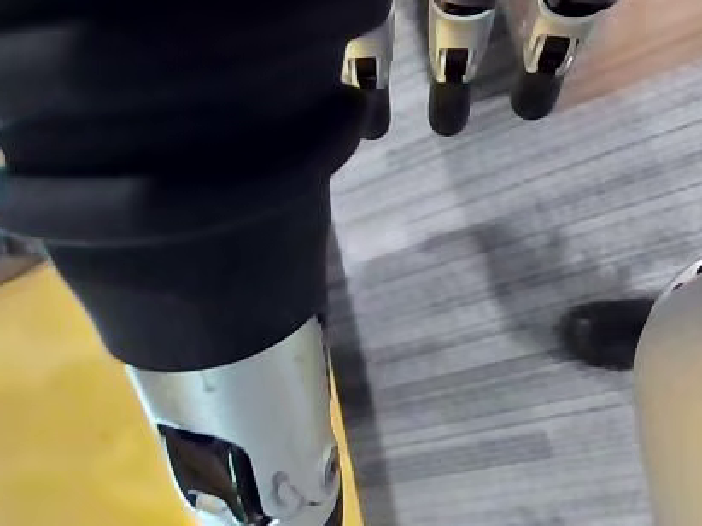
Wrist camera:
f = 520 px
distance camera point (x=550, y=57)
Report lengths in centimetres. 15.8 centimetres
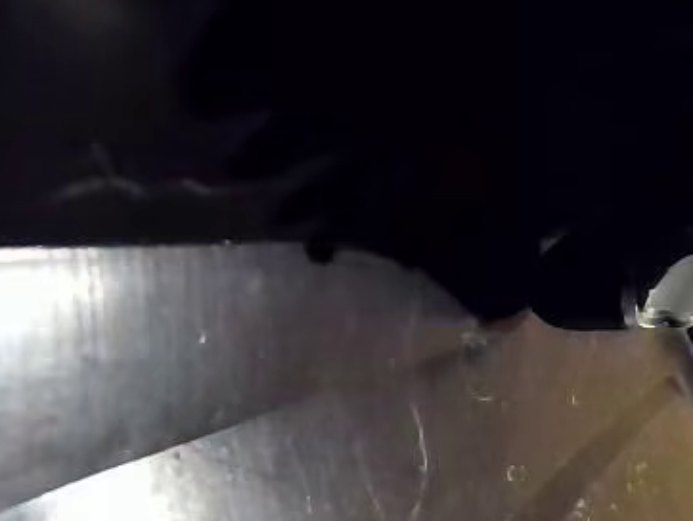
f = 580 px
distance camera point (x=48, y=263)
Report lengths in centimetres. 7.7 centimetres
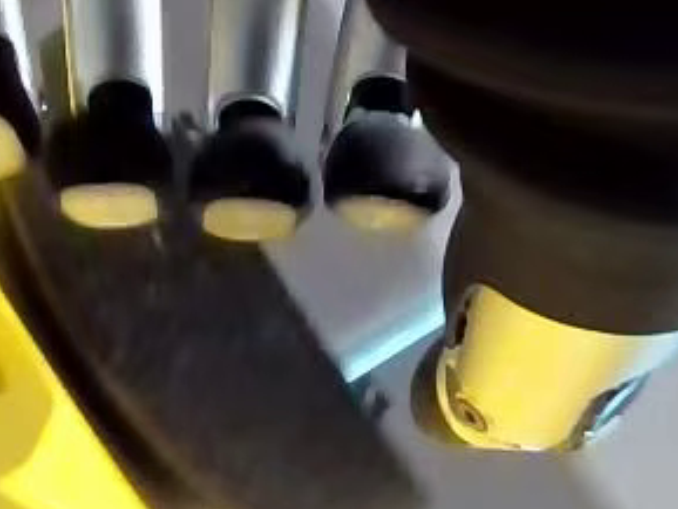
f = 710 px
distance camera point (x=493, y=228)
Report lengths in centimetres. 8.1 centimetres
